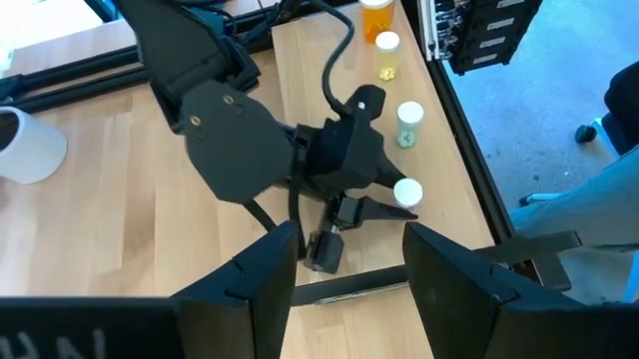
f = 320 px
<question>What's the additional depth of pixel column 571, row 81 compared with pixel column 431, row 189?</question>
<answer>971 mm.</answer>
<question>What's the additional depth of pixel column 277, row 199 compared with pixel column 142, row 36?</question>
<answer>208 mm.</answer>
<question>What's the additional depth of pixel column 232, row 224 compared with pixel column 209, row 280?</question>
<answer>367 mm.</answer>
